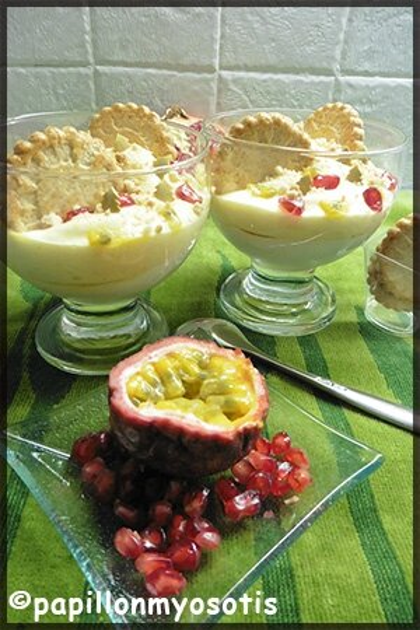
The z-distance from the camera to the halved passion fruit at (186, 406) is 36.1 centimetres.
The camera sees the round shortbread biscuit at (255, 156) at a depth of 45.4 centimetres.
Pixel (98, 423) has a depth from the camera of 38.8 centimetres.
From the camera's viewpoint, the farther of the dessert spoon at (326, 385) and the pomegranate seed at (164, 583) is the dessert spoon.
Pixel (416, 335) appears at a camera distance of 47.5 centimetres.
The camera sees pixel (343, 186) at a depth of 45.8 centimetres.
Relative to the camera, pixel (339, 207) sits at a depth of 45.1 centimetres.
